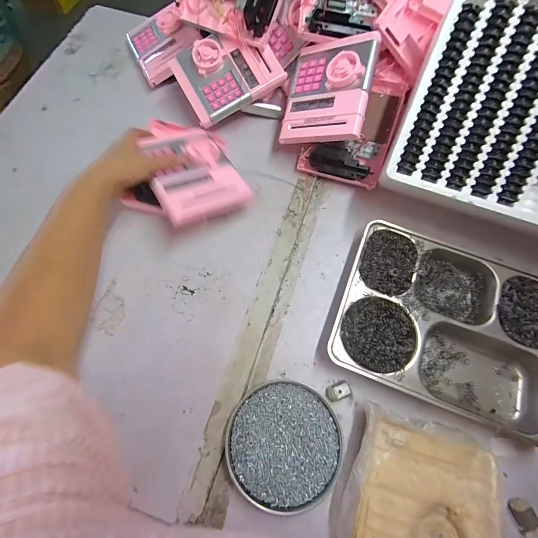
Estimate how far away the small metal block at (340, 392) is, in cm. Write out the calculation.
Opposite edges: (326, 396), (350, 386)
True size ~ 3.3 cm
Size in the image = sqrt((350 - 326)**2 + (396 - 386)**2) = 26 px
Focal length ~ 300 px
Distance = focal length * true size / size in the image = 300 * 3.3 / 26 = 38.1 cm
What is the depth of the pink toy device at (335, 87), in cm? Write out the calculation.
Opposite edges: (376, 31), (280, 143)
True size ~ 22.5 cm
Size in the image = sqrt((376 - 280)**2 + (143 - 31)**2) = 148 px
Distance = focal length * true size / size in the image = 300 * 22.5 / 148 = 45.6 cm
